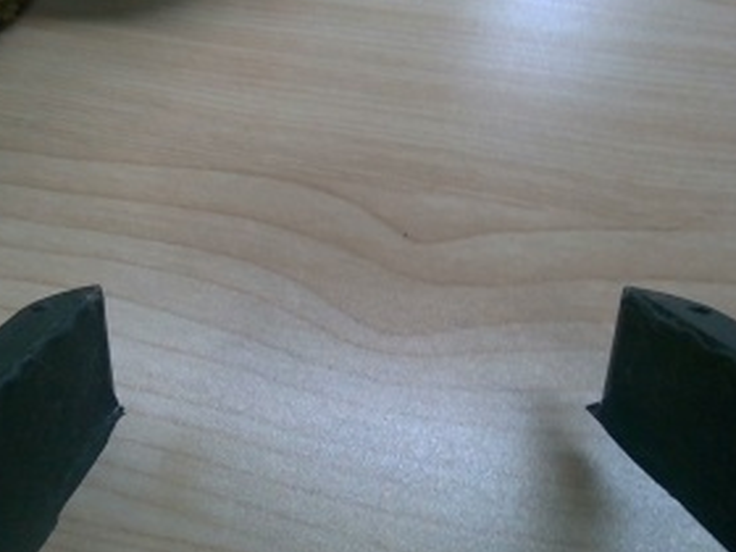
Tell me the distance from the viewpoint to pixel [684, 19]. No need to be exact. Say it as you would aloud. Eighteen centimetres
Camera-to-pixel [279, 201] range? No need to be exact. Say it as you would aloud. Fourteen centimetres
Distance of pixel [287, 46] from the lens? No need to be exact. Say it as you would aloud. Seventeen centimetres
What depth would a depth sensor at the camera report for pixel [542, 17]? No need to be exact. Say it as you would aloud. Eighteen centimetres
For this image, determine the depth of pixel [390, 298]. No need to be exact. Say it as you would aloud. Thirteen centimetres
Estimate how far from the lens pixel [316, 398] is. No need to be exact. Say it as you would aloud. Eleven centimetres
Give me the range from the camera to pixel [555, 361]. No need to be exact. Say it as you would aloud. Twelve centimetres
